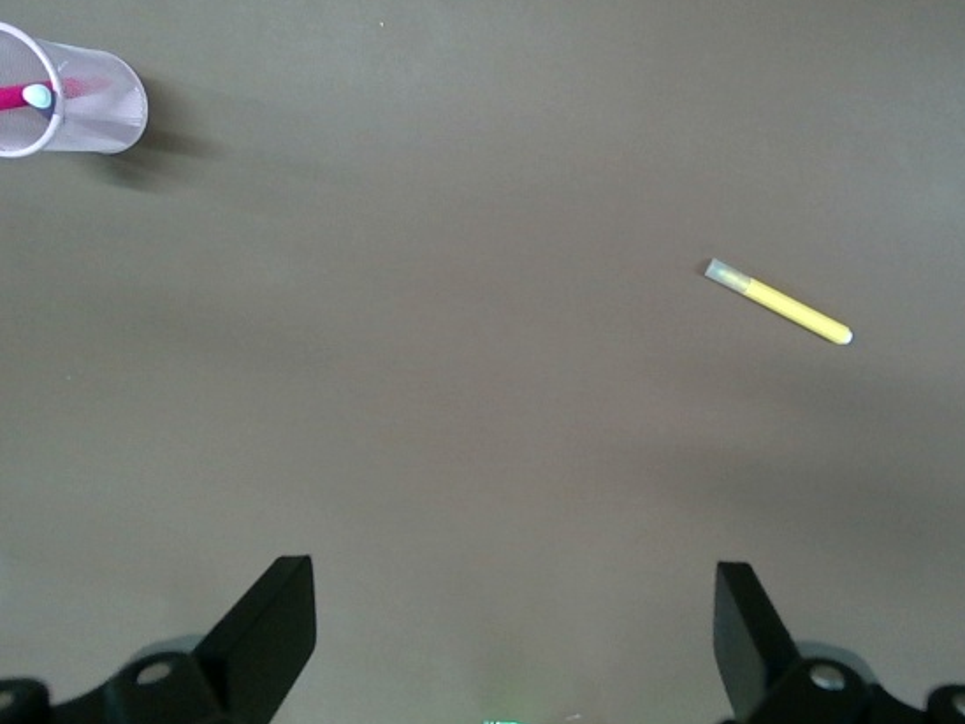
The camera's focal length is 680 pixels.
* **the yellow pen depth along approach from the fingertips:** 16 inches.
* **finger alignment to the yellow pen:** Right by 7 inches; up by 1 inch.
